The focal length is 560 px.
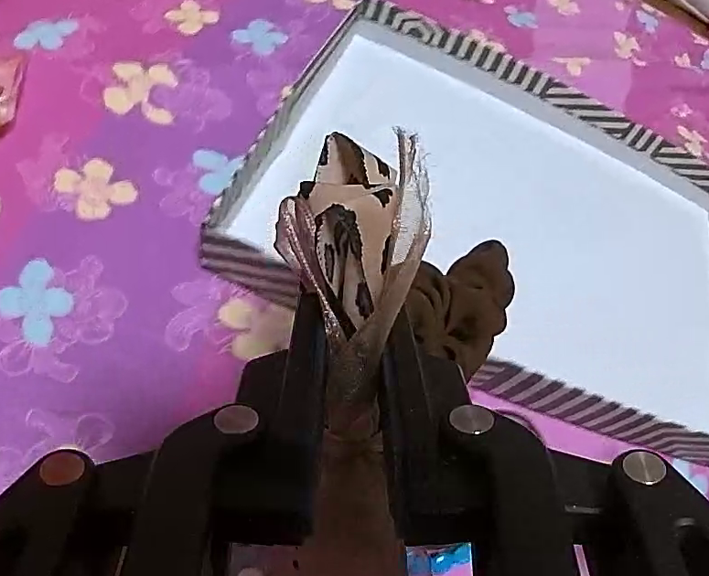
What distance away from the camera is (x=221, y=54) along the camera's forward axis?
13.45 inches

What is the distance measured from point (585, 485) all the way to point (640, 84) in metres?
0.48

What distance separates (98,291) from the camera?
24.3 centimetres

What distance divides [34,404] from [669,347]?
346 millimetres

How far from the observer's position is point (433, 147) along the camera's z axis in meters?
0.34

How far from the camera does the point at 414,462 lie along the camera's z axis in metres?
0.08

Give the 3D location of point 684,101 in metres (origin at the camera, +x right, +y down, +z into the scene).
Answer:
(0.341, -0.175, 0.483)

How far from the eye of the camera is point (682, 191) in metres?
0.39

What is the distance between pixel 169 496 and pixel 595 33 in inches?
22.96

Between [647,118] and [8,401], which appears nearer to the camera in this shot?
[8,401]

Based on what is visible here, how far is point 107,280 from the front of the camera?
24.8 centimetres

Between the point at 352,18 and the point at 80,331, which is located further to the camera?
the point at 352,18

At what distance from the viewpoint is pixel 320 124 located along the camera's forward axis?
32.7cm

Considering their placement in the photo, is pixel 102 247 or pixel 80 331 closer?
pixel 80 331

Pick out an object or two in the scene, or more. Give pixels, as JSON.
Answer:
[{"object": "leopard-print bow hair tie", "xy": [355, 213]}]

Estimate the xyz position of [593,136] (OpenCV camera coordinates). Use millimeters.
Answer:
(179, -107, 382)

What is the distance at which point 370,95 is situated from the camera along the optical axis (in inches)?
13.84

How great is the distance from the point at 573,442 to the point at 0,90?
367 mm
